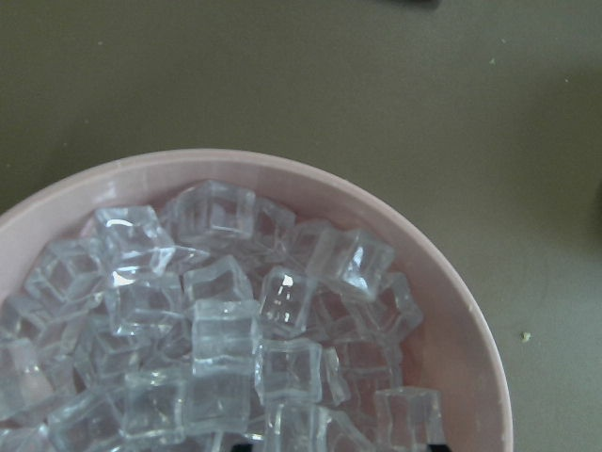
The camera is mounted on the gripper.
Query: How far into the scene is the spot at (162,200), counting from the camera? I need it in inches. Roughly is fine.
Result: Close to 6 inches.
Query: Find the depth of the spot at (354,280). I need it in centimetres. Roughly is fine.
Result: It's 16 centimetres away.
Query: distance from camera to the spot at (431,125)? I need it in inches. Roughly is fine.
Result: I'd say 9 inches.
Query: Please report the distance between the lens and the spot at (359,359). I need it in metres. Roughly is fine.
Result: Roughly 0.18 metres.
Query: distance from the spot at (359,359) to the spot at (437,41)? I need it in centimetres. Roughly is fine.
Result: 17 centimetres or so.
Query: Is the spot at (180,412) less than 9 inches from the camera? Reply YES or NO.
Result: YES.
